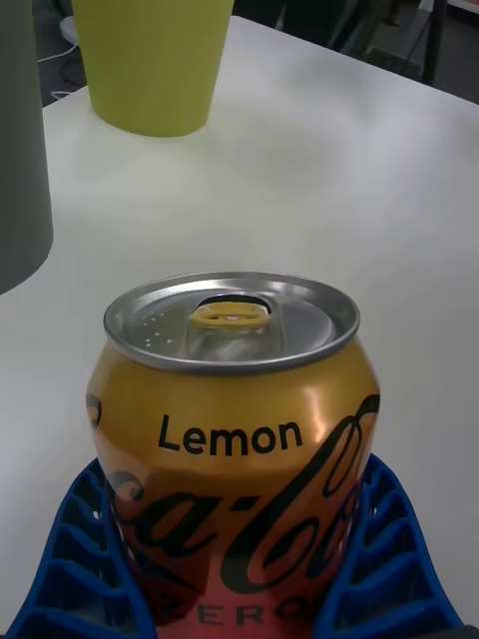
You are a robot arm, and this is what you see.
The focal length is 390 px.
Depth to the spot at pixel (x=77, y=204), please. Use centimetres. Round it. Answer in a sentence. The camera sees the spot at pixel (x=77, y=204) at a depth of 40 cm.
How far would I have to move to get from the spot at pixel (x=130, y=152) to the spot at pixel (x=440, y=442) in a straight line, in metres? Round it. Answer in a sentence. A straight line from the spot at pixel (x=130, y=152) to the spot at pixel (x=440, y=442) would be 0.45 m long.
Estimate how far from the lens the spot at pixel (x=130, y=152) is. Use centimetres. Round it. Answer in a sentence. Seen from the camera, the spot at pixel (x=130, y=152) lies at a depth of 48 cm.
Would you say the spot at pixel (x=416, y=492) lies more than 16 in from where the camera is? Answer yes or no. No.
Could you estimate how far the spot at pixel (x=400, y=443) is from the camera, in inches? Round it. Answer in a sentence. Along the camera's viewing axis, the spot at pixel (x=400, y=443) is 12 in out.
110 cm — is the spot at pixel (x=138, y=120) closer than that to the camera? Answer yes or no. Yes.
